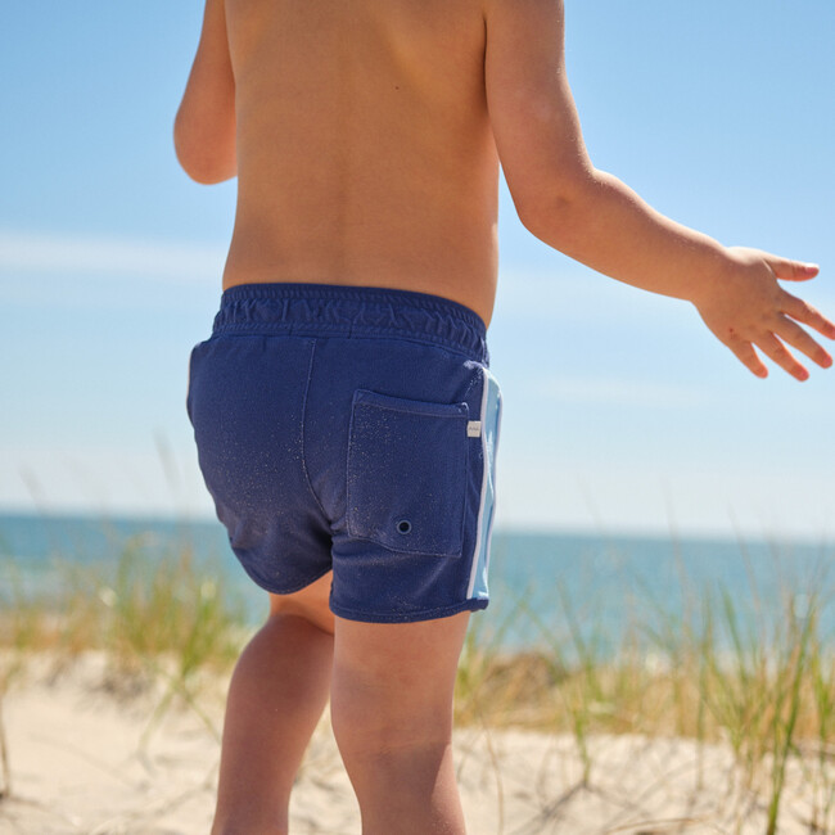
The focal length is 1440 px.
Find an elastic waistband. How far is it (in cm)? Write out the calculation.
Pixel: (351, 315)
Edges: (222, 305), (484, 328)
Span in the image = sqrt((484 - 222)^2 + (328 - 305)^2) = 263 px
Physical span ≈ 18.4 cm
Distance = focal length * physical span / span in the image = 1440 * 18.4 / 263 = 100.7 cm
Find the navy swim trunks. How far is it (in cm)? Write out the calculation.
Pixel: (352, 443)
Edges: (260, 284), (447, 613)
Span in the image = sqrt((447 - 260)^2 + (613 - 284)^2) = 378 px
Physical span ≈ 26.2 cm
Distance = focal length * physical span / span in the image = 1440 * 26.2 / 378 = 99.8 cm
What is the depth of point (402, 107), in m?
1.022
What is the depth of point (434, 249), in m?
1.020
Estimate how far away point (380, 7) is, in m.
1.026
